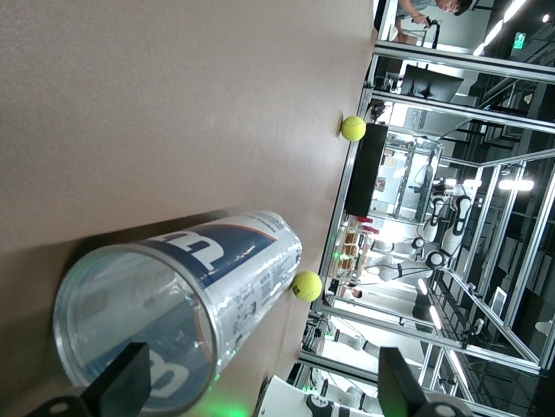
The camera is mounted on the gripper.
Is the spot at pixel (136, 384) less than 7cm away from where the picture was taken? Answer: no
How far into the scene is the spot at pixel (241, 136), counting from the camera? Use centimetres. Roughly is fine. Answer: 34cm
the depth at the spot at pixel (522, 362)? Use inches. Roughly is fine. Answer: 74in
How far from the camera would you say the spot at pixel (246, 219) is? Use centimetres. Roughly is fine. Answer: 26cm
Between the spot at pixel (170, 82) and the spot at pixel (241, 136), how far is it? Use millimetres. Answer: 129mm
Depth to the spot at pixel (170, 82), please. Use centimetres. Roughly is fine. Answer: 21cm
